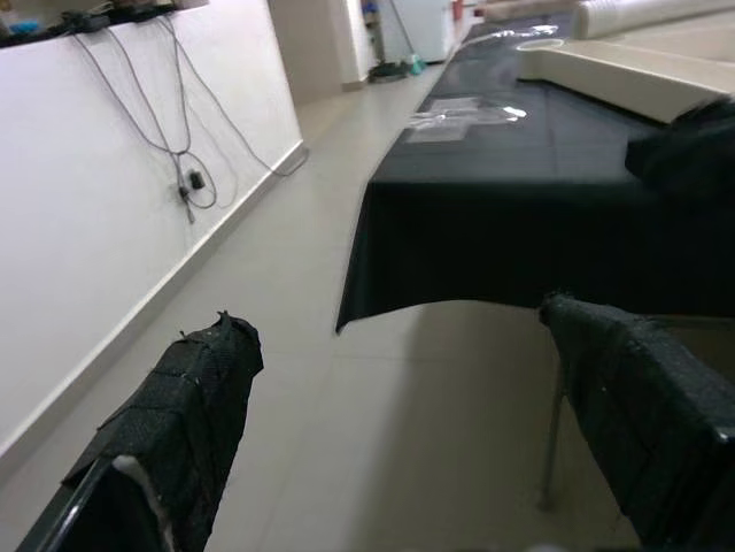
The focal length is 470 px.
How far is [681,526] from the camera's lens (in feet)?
0.209

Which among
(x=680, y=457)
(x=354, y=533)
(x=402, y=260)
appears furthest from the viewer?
(x=354, y=533)

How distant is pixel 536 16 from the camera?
0.957 m

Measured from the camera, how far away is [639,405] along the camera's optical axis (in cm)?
7.1

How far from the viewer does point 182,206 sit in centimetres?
164.1

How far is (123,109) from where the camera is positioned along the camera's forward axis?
139.1cm

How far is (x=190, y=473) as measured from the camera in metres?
0.070

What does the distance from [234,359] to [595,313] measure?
2.70 inches

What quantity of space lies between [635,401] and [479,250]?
290mm

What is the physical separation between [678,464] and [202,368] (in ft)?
0.236

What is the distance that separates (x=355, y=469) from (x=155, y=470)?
0.955 m

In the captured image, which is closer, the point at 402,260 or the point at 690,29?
the point at 402,260

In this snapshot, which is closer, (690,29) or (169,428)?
(169,428)

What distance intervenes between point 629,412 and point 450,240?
294 mm

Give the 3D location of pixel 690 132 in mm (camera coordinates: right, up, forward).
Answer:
(198, 89, 288)

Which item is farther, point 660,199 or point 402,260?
point 402,260

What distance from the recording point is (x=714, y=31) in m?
0.495

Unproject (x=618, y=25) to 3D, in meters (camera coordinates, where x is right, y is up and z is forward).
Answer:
(0.285, 0.288, 0.534)

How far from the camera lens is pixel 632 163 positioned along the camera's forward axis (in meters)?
0.323

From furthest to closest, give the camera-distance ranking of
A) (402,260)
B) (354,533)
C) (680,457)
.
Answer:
1. (354,533)
2. (402,260)
3. (680,457)

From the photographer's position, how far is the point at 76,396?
4.040 feet

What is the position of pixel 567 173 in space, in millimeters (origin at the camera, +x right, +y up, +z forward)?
(145, 75, 342)
